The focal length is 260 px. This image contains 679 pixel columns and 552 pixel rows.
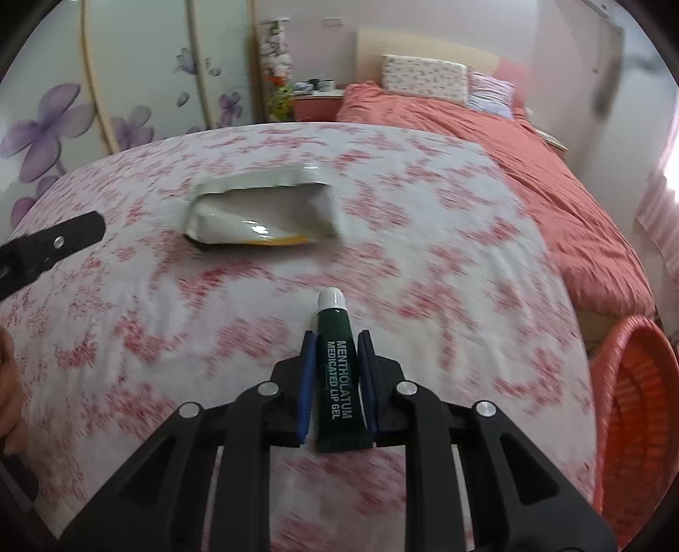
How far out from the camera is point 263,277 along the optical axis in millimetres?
159

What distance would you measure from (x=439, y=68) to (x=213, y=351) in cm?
220.1

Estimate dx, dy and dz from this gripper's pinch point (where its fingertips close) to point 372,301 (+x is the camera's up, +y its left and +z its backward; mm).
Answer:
(23, -19, -19)

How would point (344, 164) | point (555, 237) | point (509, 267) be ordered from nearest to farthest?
point (509, 267)
point (344, 164)
point (555, 237)

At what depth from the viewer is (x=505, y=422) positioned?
0.055m

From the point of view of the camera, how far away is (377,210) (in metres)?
0.202

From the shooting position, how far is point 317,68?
1684mm

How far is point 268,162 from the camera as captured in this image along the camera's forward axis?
0.260 meters

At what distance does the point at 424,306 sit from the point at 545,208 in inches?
35.29

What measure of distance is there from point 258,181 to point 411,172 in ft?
0.522

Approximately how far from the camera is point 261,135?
12.69 inches

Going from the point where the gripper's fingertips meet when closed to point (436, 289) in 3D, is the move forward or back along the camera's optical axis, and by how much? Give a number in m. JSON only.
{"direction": "forward", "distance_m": 0.024}

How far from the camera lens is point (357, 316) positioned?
0.142m

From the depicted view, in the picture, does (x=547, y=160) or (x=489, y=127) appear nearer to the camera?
(x=547, y=160)

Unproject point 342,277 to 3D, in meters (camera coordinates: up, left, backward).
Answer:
(0.000, -0.003, -0.159)

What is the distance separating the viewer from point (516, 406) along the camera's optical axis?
0.103 metres

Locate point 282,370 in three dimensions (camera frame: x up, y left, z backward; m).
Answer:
(-0.033, 0.020, -0.087)

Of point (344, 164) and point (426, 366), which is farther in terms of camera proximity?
point (344, 164)

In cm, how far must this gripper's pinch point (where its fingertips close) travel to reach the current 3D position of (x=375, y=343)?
1.9

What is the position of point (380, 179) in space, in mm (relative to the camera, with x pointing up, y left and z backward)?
(93, -40, -234)

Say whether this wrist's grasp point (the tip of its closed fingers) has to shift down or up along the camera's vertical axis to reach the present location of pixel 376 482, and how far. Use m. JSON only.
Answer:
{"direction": "down", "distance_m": 0.053}

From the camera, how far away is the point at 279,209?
0.164m

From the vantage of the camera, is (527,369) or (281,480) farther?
(527,369)

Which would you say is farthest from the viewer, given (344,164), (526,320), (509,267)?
(344,164)

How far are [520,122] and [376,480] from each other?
2.346 m

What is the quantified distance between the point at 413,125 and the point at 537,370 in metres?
1.291

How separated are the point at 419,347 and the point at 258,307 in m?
0.092
